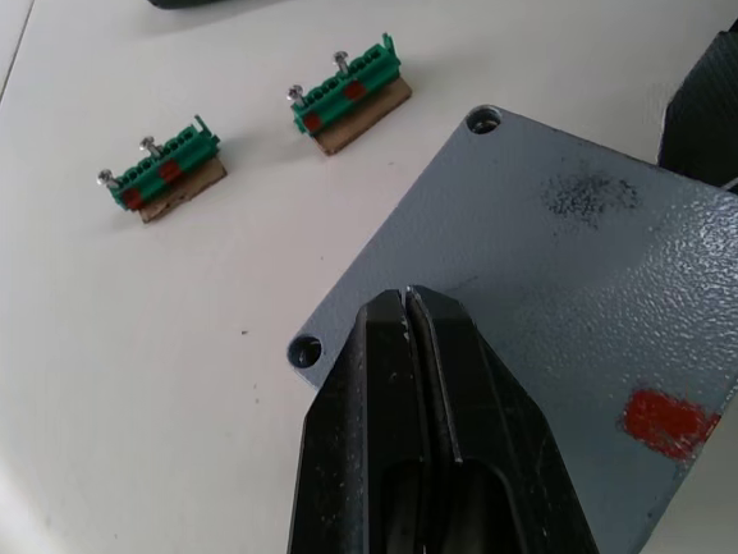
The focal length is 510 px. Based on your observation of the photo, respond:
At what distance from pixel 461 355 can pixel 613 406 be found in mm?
38

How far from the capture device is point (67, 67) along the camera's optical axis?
0.852ft

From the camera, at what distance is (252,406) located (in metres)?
0.17

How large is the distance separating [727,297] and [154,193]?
0.19 metres

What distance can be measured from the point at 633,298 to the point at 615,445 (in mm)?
28

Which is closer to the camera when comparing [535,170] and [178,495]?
[535,170]

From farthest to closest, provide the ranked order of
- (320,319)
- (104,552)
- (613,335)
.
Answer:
(104,552) > (320,319) > (613,335)

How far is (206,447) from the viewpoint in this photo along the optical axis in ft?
0.53

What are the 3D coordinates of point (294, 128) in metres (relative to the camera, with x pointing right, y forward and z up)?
(-0.031, 0.209, 0.062)

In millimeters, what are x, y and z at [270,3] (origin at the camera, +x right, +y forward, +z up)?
(-49, 244, 136)

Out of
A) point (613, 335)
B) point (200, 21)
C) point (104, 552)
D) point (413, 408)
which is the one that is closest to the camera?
point (413, 408)

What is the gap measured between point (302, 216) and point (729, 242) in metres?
0.14

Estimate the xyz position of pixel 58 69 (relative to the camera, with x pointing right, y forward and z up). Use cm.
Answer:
(-16.7, 26.1, 11.1)

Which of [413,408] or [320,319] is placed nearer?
[413,408]

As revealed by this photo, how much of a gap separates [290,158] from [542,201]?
12.1cm

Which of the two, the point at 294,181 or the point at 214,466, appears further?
the point at 294,181

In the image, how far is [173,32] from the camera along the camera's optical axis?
25.2cm

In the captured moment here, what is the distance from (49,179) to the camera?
22.8cm

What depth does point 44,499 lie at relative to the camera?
16.8 centimetres

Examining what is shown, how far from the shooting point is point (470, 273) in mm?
108

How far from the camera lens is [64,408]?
7.06 inches

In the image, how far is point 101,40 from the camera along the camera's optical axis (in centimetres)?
26.3

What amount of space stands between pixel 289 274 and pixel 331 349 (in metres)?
0.07
